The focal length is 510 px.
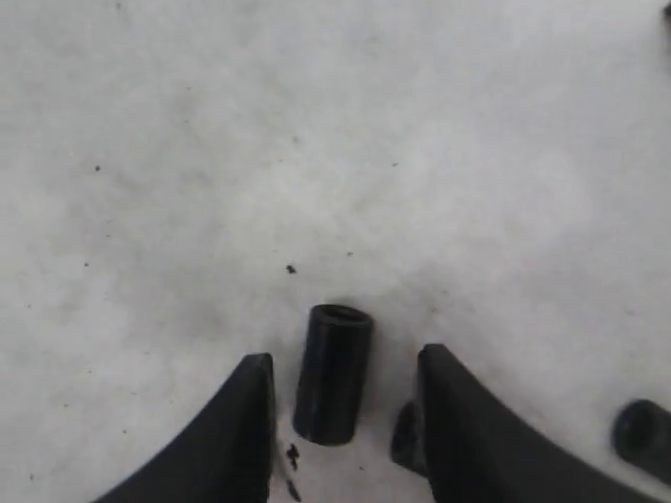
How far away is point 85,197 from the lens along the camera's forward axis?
0.152 metres

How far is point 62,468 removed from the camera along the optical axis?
0.160 metres

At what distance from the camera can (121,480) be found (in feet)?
0.524

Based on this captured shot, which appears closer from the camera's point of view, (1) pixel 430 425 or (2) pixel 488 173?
(1) pixel 430 425

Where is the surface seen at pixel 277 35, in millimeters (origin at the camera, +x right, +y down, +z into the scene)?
(-17, -56, 145)

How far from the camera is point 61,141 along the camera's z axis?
0.493 feet

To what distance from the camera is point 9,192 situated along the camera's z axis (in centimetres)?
15.2

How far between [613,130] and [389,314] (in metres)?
0.081

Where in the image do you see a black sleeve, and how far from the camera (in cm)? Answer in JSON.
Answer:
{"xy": [332, 373], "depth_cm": 13.8}

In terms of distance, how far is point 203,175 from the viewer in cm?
14.9

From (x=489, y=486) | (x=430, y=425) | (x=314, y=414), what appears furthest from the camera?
(x=314, y=414)

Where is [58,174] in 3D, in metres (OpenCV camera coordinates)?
(-0.082, -0.017, 0.151)

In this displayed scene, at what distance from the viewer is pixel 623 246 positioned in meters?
0.146

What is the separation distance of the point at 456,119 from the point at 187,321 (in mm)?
98

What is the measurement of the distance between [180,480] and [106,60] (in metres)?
0.123

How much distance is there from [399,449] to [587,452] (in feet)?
0.185

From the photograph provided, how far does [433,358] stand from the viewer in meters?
0.099
